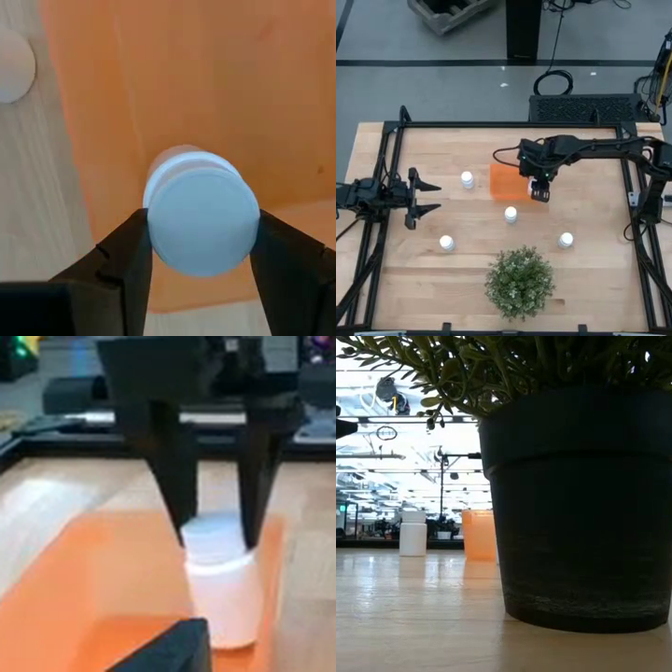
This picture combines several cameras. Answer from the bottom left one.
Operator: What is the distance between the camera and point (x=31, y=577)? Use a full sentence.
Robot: The distance between the lens and point (x=31, y=577) is 401 mm.
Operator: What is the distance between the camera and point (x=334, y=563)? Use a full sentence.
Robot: The distance between the lens and point (x=334, y=563) is 524 mm.
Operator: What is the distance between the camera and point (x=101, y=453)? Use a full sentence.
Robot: The distance between the lens and point (x=101, y=453) is 796 mm.
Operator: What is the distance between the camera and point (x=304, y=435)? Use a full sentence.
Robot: The distance between the lens and point (x=304, y=435) is 744 mm.
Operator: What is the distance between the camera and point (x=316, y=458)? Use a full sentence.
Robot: The distance between the lens and point (x=316, y=458) is 734 mm.
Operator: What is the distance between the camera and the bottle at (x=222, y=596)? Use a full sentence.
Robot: The distance between the lens and the bottle at (x=222, y=596) is 402 mm.
